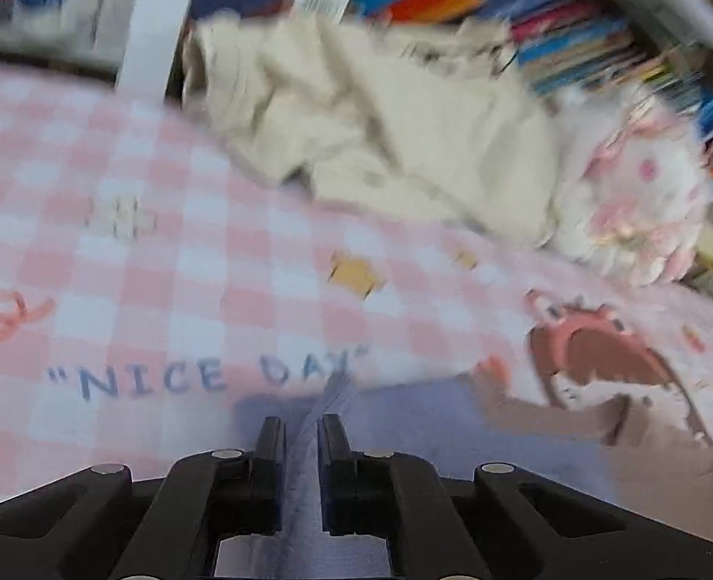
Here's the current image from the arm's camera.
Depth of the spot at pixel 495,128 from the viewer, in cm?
43.6
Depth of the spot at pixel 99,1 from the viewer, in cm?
39.0
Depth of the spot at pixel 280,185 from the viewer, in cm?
36.6
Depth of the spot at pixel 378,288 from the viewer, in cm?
32.6
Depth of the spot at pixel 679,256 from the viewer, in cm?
50.4
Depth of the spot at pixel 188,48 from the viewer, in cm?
34.1
